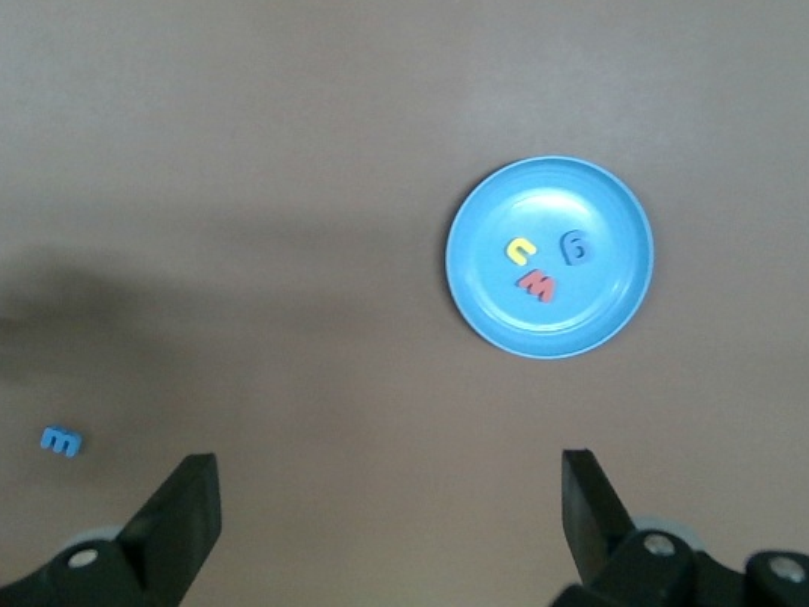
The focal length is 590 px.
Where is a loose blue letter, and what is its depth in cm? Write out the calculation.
Position in the image: (59, 443)
Edge pixels: (43, 435), (81, 447)
Size in the image = √((81 - 43)² + (447 - 435)²) = 40 px
Real size ≈ 4.1 cm
Depth = focal length × real size / size in the image = 590 × 4.1 / 40 = 60.5 cm
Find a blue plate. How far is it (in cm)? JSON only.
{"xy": [609, 307], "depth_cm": 57.7}
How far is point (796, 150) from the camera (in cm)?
56.2
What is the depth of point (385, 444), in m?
0.614
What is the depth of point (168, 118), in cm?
56.6
